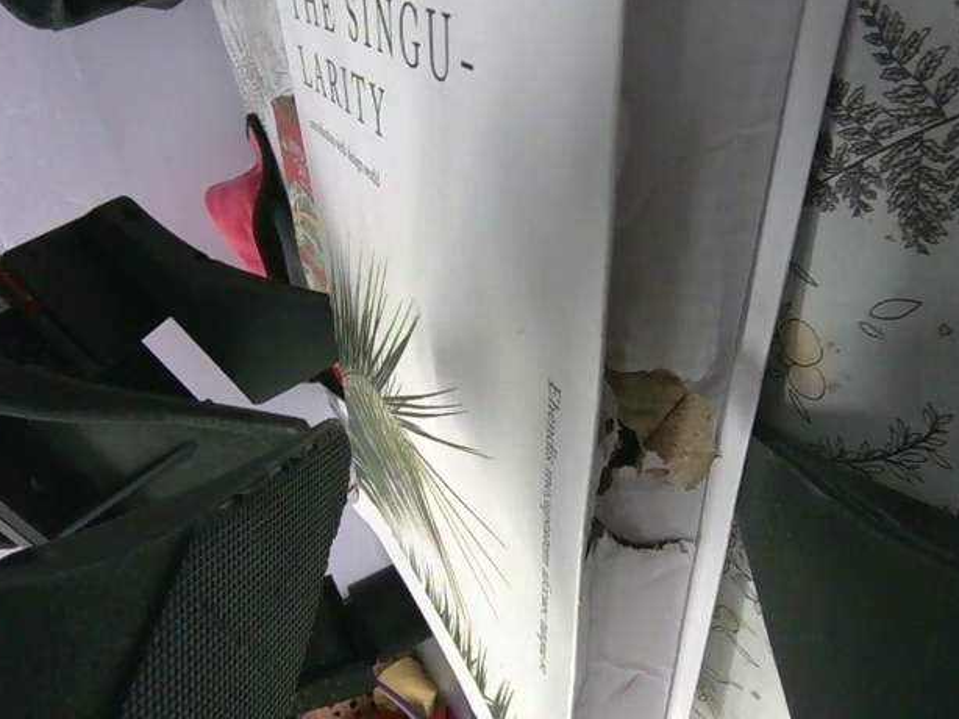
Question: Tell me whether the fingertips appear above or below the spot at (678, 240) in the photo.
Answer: below

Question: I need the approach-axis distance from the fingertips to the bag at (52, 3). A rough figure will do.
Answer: approx. 325 millimeters

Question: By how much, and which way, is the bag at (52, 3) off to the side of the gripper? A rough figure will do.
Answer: 288 millimeters left

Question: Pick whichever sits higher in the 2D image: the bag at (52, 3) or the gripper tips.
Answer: the bag at (52, 3)

